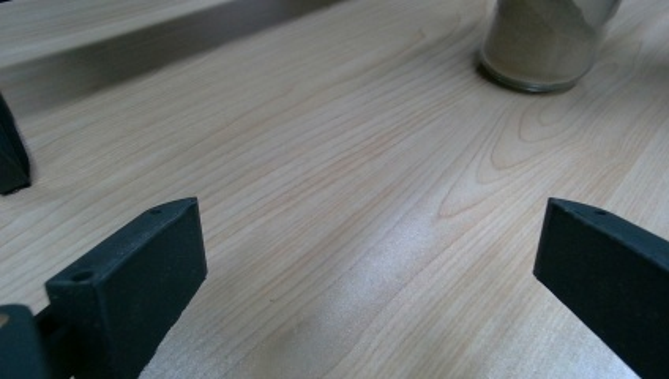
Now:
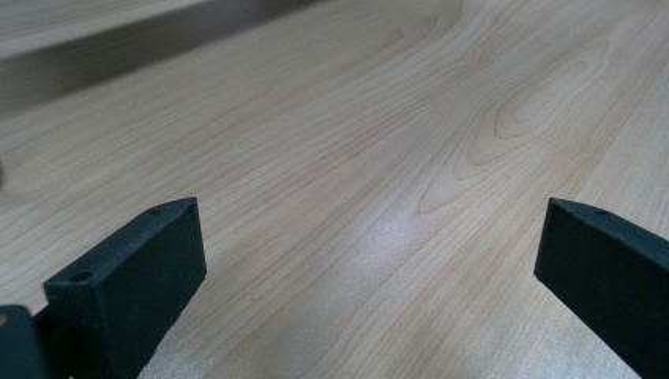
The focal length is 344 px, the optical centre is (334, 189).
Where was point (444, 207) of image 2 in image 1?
[466, 212]
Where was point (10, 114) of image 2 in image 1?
[42, 112]
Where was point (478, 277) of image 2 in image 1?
[501, 284]
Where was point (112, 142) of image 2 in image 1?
[137, 141]
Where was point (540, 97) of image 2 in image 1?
[567, 99]
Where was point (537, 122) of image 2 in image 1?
[564, 125]
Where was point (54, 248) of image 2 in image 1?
[82, 243]
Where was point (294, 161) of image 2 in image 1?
[314, 162]
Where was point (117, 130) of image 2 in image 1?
[142, 128]
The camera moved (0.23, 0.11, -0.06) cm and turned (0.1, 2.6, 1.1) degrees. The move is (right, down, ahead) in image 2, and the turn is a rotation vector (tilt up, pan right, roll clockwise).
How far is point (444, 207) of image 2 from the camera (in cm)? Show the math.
In image 1: (466, 212)
Lens distortion: small
Without the rotation = (466, 212) rotated by (-0.1, -2.6, -1.1) degrees = (449, 210)
Parallax in x = 449 − 444 = 5 px, too small to triangulate
Depth ≈ 17.0 cm
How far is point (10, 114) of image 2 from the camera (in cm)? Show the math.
In image 1: (42, 112)
Lens distortion: small
Without the rotation = (42, 112) rotated by (-0.1, -2.6, -1.1) degrees = (13, 115)
Parallax in x = 13 − 10 = 3 px, too small to triangulate
Depth ≈ 21.4 cm
